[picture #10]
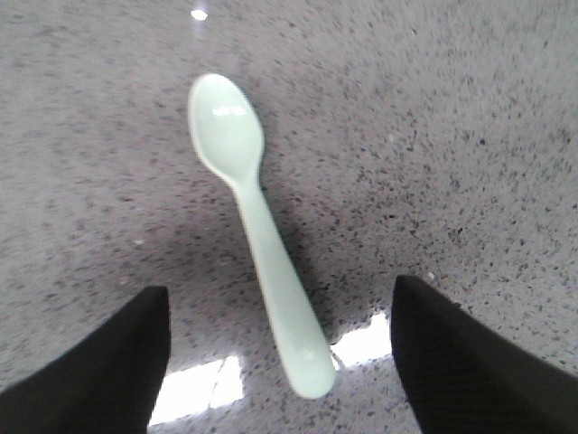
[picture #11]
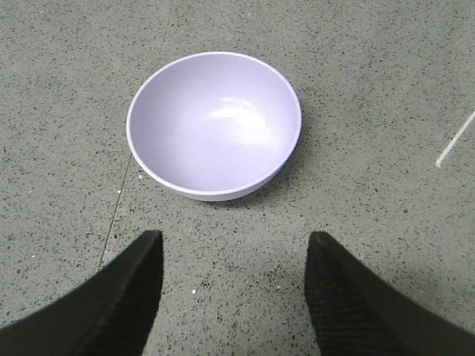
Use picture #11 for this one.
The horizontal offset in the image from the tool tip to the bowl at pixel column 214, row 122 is 1.8 cm left.
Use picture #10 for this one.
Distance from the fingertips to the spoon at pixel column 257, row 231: 9.7 cm.
